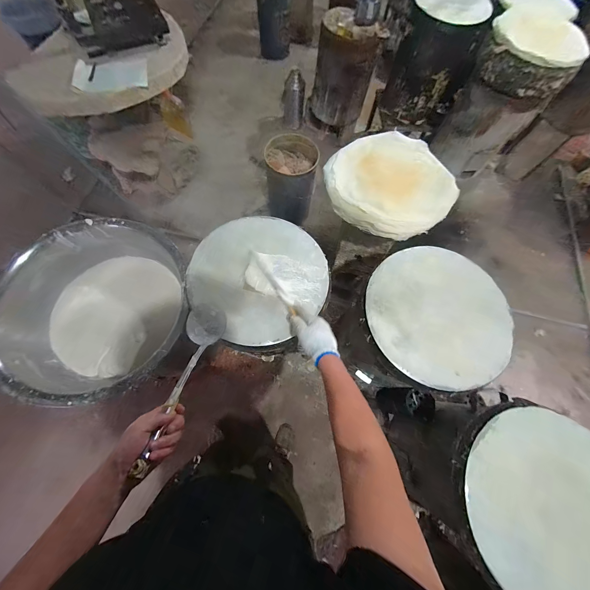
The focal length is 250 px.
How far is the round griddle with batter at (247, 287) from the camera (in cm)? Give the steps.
Edge pixels: (186, 282), (329, 282)
Real size ≈ 40.1 cm
Size in the image = 329 - 186 = 143 px
Depth = focal length * real size / size in the image = 250 * 40.1 / 143 = 70.1 cm
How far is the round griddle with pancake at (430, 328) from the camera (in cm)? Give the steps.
Edge pixels: (366, 318), (513, 318)
Real size ≈ 39.6 cm
Size in the image = 513 - 366 = 147 px
Depth = focal length * real size / size in the image = 250 * 39.6 / 147 = 67.3 cm
